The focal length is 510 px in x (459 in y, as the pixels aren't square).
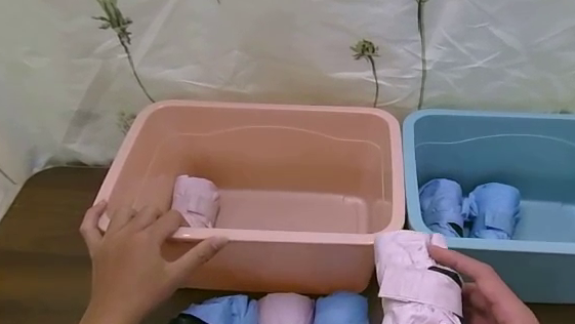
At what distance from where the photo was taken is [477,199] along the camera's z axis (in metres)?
0.666

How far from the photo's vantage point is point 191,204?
2.178ft

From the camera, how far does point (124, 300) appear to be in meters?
0.450

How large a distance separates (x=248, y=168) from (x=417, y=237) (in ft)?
1.190

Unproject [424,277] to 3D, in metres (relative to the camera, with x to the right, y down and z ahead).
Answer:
(0.105, 0.099, 0.377)

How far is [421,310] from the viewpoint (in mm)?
358

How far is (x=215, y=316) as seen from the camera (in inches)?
21.14

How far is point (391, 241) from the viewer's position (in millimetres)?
411

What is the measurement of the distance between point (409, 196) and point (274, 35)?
0.270 meters

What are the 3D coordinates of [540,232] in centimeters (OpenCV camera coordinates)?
(36.6, 11.2, 69.6)

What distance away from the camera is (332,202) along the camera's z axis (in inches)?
28.73

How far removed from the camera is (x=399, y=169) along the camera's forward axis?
55.4 centimetres

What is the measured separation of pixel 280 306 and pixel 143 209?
196 millimetres

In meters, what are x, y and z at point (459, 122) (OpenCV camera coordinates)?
(0.217, -0.055, 0.625)

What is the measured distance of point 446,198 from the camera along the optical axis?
2.176 feet
